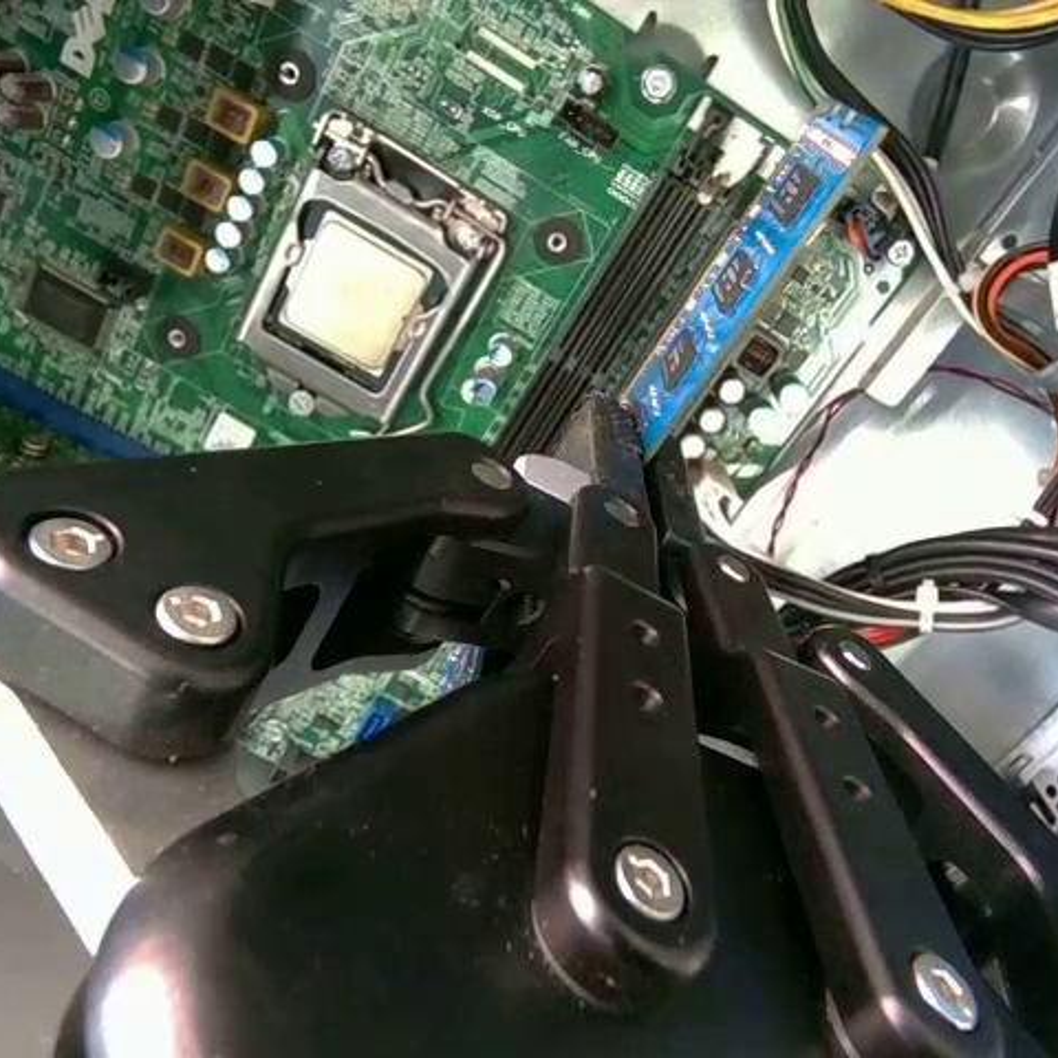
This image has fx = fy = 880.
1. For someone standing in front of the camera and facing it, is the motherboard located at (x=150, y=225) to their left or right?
Right
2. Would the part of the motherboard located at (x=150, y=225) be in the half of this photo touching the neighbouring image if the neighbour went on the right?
No
